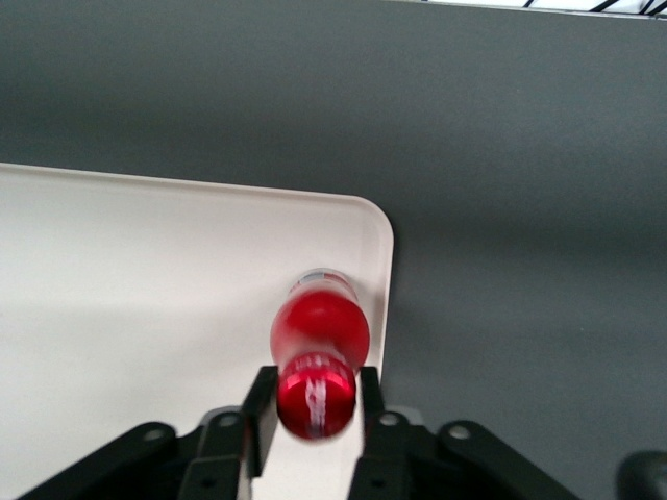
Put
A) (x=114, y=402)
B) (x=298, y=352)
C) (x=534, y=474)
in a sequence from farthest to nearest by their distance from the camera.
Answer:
(x=114, y=402) → (x=298, y=352) → (x=534, y=474)

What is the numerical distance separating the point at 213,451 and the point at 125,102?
316 millimetres

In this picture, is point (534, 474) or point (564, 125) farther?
point (564, 125)

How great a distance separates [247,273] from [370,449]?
24.0cm

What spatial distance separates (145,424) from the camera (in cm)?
10.5

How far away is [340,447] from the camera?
31.3 centimetres

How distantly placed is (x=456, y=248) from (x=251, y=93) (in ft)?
0.681

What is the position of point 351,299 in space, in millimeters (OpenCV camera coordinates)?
(6, 24, 196)

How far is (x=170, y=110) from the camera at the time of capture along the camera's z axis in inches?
12.65

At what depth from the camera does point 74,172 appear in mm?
316

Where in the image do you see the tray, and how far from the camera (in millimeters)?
(137, 302), 315 millimeters

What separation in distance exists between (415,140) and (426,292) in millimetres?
123

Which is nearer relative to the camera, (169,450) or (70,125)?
(169,450)

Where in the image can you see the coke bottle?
(320, 331)

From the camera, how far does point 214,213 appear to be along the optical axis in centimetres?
31.9

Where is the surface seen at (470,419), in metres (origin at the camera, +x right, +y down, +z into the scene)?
(0.105, 0.135, 0.318)

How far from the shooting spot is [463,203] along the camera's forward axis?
0.325 meters

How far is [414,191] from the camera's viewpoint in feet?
1.063

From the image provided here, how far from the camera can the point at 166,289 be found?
316mm
